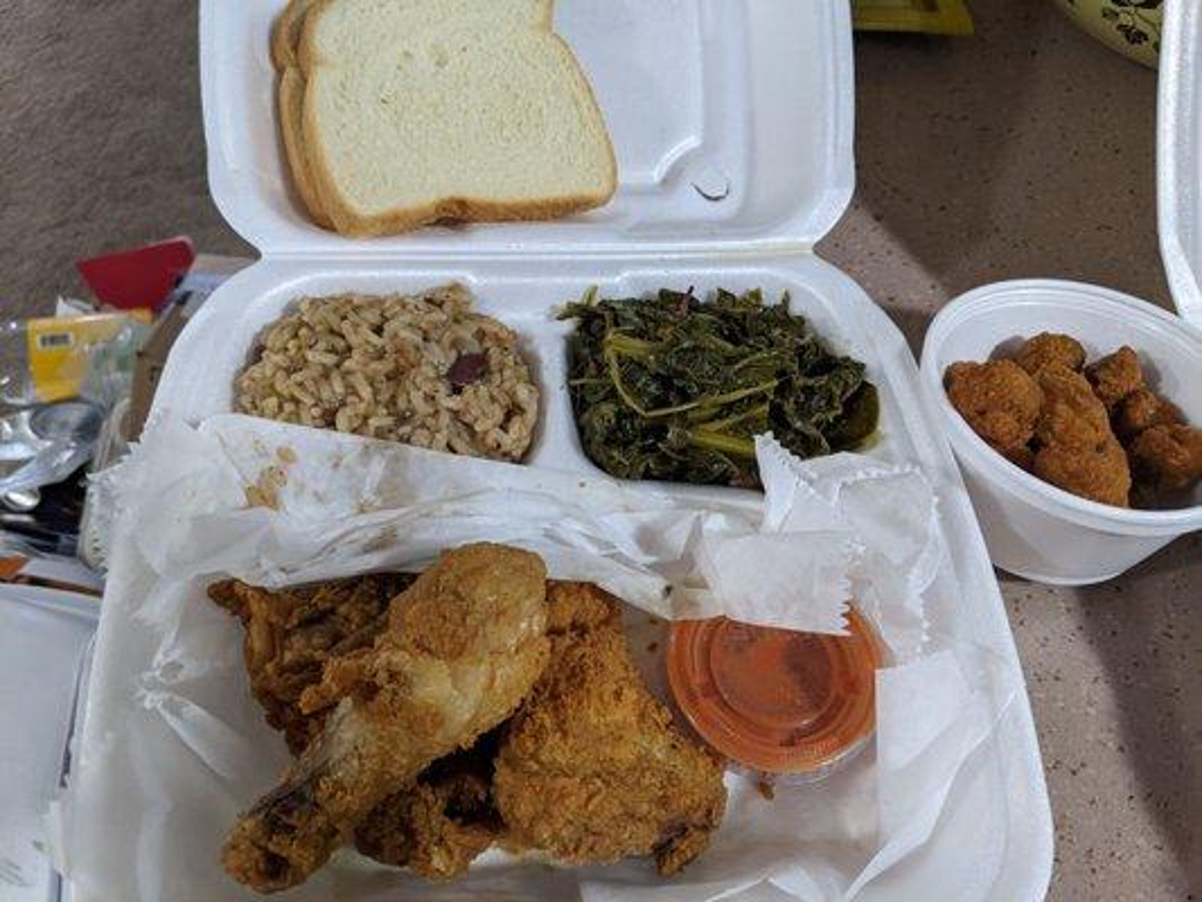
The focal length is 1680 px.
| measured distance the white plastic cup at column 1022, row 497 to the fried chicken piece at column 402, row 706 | 0.19 metres. |
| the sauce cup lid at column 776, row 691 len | 0.05 metres. |
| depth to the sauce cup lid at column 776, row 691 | 0.42 metres. |
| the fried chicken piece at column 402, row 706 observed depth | 0.37 metres. |
